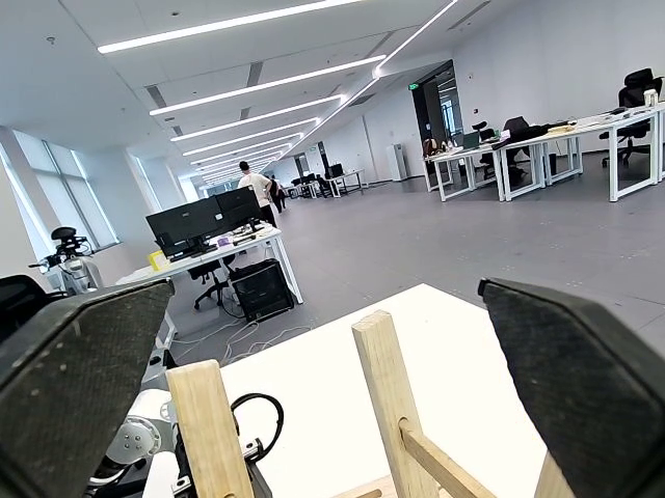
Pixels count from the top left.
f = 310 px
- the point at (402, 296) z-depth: 0.837 metres
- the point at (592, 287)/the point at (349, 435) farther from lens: the point at (592, 287)
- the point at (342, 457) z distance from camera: 0.448 metres
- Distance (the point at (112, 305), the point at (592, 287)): 2.316 metres
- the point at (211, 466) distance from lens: 0.233 metres
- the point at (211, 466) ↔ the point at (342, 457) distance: 0.268 metres
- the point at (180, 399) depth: 0.233 metres
